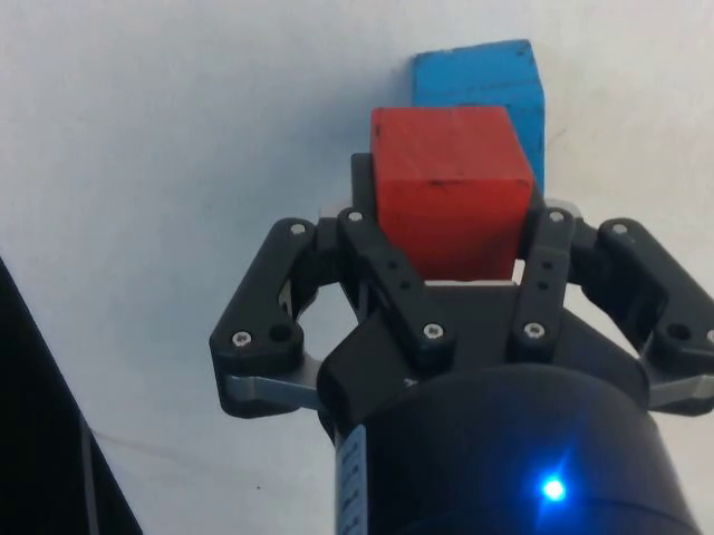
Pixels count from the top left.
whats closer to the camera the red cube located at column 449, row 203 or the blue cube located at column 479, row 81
The red cube is nearer.
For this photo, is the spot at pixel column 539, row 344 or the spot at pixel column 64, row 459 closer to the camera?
The spot at pixel column 539, row 344 is nearer the lens.
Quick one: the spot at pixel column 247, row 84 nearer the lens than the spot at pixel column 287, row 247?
no
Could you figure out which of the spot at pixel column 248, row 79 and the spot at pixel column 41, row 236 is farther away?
The spot at pixel column 41, row 236 is farther.
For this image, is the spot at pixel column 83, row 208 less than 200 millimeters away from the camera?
no
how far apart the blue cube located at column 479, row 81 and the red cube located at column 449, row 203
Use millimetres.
Around 99 millimeters, point to point.
